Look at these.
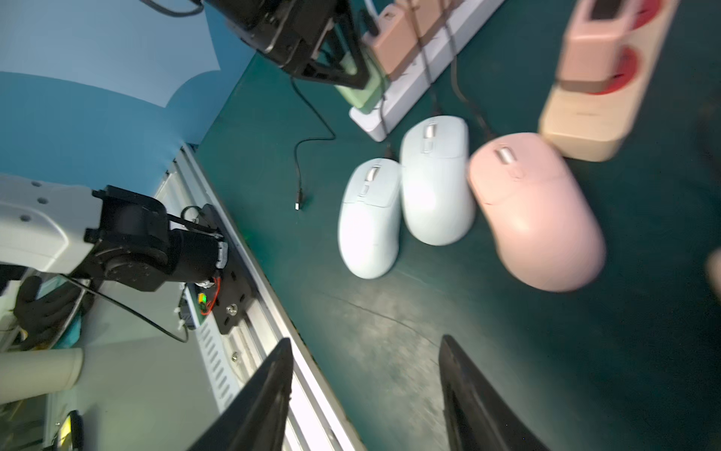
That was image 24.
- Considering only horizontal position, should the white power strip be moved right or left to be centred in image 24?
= left
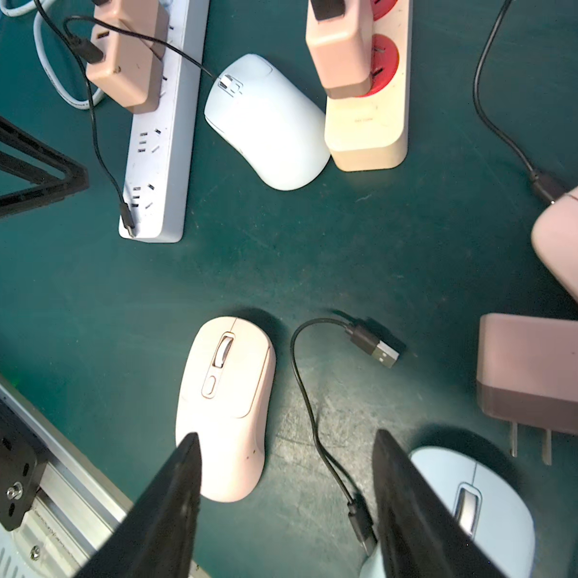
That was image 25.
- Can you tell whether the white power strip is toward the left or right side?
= left
